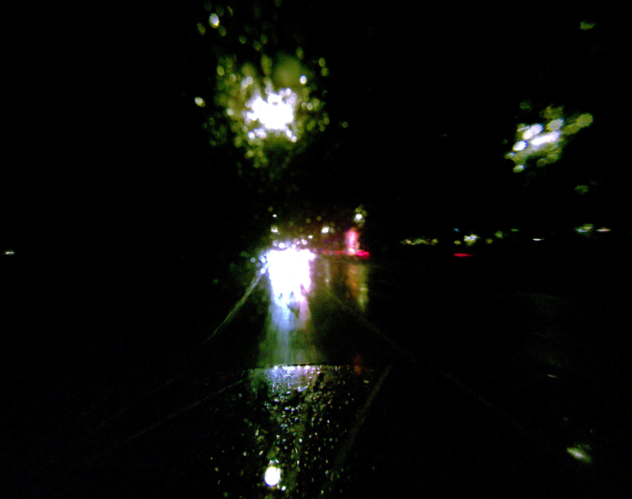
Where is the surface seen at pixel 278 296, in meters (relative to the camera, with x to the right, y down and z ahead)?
(-1.51, 1.71, 8.55)

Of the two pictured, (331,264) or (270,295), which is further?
(331,264)

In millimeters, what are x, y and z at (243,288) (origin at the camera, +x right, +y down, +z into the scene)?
(-3222, 1574, 9671)

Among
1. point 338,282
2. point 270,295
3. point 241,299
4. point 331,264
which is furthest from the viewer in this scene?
point 331,264

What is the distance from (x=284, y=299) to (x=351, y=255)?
23085mm

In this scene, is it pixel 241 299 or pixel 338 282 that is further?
pixel 338 282

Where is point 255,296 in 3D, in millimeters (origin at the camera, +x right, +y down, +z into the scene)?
(-2441, 1765, 8738)

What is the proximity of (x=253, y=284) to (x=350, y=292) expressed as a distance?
506 cm

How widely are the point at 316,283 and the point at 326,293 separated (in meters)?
2.88

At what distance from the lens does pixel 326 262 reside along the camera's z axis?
2942cm

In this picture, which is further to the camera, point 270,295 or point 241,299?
point 270,295

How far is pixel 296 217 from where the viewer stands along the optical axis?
37002 mm

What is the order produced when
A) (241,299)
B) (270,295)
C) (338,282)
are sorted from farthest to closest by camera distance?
(338,282)
(270,295)
(241,299)

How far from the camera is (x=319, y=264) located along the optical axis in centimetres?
2551

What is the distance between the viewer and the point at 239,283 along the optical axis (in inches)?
449

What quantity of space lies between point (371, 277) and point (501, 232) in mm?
19774

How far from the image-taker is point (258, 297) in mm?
8525

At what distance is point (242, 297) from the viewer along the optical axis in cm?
803

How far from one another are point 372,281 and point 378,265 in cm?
755

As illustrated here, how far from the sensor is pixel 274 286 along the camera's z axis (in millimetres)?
10800

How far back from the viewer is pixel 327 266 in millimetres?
21561

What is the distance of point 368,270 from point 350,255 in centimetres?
1373

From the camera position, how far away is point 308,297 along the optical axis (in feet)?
25.9
